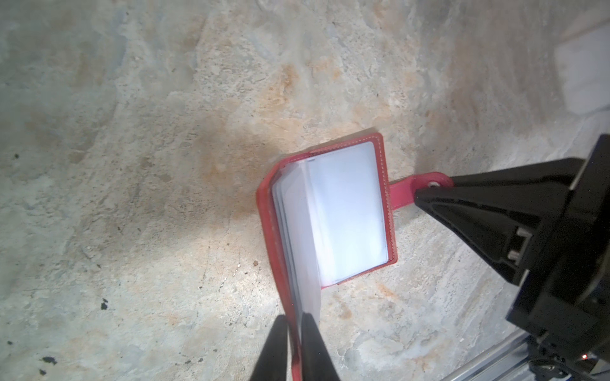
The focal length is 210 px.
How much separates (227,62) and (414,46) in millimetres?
137

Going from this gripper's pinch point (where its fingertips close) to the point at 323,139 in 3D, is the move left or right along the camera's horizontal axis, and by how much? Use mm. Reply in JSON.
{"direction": "right", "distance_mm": 22}

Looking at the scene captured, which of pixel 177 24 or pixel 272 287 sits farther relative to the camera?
pixel 272 287

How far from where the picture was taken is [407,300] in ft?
0.666

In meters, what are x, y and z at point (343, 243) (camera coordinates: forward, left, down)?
(0.170, -0.039, 0.031)

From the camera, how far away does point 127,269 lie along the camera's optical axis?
0.134 meters

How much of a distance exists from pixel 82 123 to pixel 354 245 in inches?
7.42

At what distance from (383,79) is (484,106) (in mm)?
106

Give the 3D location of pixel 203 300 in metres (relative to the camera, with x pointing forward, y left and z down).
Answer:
(0.151, 0.064, 0.065)

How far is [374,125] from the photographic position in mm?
162

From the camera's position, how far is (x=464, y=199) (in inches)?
5.60

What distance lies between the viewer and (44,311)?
0.415ft

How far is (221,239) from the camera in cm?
14.7

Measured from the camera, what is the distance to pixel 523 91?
7.67 inches

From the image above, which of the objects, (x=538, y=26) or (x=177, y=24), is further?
(x=538, y=26)

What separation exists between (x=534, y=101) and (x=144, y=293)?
0.360m

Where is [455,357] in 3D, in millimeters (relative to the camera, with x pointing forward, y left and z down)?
(239, -181, 164)

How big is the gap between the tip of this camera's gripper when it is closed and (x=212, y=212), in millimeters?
85

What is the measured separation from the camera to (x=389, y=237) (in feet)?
0.591

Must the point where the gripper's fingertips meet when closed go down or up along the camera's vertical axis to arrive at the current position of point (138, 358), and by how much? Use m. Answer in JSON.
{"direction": "down", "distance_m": 0.050}

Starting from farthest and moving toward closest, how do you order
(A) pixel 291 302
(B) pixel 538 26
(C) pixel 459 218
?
(B) pixel 538 26 > (C) pixel 459 218 > (A) pixel 291 302

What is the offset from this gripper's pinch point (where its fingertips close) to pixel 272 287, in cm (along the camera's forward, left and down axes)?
(6.9, 1.6, 1.1)

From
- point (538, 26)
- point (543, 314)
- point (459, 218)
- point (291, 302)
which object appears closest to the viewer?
point (291, 302)

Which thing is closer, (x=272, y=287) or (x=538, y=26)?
(x=272, y=287)

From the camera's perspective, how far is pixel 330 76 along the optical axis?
5.77 inches

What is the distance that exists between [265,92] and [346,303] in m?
0.168

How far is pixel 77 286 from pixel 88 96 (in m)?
0.104
